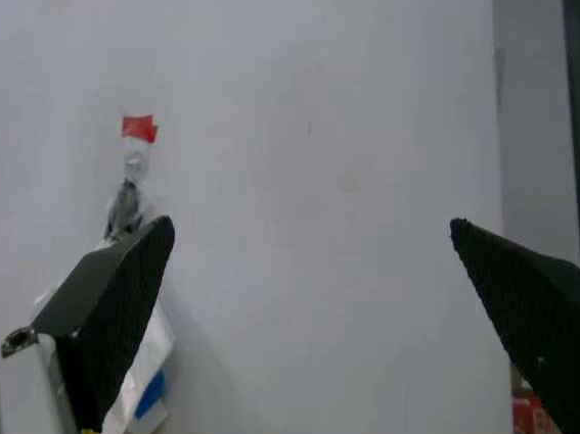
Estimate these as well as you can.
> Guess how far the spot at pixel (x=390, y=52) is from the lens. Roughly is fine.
From where the picture was taken, the spot at pixel (x=390, y=52) is about 20 inches away.
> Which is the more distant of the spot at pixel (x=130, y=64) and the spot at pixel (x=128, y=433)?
Seen from the camera, of the spot at pixel (x=130, y=64) and the spot at pixel (x=128, y=433) the further one is the spot at pixel (x=130, y=64).
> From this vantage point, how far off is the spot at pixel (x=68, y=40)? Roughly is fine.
The spot at pixel (x=68, y=40) appears at a camera distance of 22 inches.
